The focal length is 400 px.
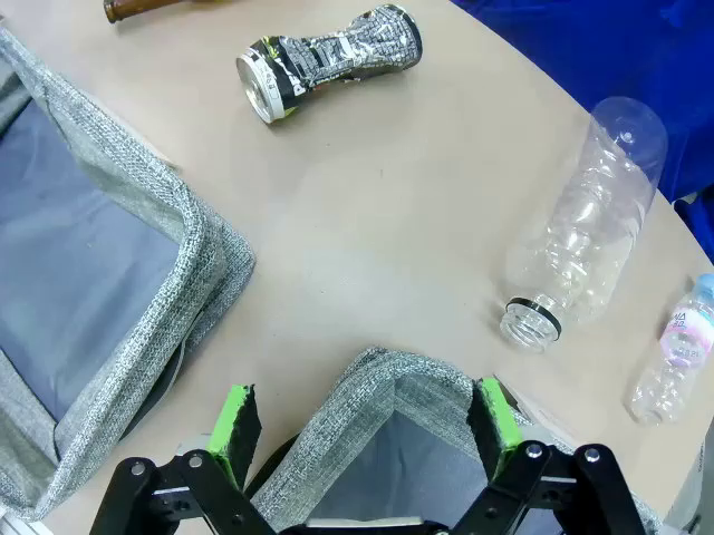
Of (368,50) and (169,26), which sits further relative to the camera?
(169,26)

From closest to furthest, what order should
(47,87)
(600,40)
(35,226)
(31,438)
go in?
(47,87)
(31,438)
(35,226)
(600,40)

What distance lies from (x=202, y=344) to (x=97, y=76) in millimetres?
246

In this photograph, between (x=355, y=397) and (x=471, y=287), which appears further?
(x=471, y=287)

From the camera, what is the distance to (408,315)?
0.27 meters

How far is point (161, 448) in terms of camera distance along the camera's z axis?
231mm

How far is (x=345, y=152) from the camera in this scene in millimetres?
283

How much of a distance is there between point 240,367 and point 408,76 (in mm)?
259

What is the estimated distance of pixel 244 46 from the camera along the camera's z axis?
0.28 meters

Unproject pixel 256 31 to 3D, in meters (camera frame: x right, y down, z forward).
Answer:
(-0.085, -0.204, 0.289)

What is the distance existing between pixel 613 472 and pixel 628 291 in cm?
29.4

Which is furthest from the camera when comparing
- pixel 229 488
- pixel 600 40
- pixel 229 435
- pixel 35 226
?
pixel 600 40

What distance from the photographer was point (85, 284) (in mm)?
234

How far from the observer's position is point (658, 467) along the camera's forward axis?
0.28 metres

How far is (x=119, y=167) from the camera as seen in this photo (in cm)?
15.7

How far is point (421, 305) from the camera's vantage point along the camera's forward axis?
27.4cm

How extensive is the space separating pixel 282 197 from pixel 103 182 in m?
0.12

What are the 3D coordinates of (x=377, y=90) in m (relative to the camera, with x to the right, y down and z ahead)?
(0.017, -0.145, 0.296)

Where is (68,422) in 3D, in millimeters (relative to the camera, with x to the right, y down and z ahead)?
(-196, 102, 210)

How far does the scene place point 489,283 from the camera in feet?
0.93

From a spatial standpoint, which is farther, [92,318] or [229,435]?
[92,318]

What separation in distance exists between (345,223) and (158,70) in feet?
0.66

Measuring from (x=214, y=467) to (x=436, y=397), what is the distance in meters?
0.19
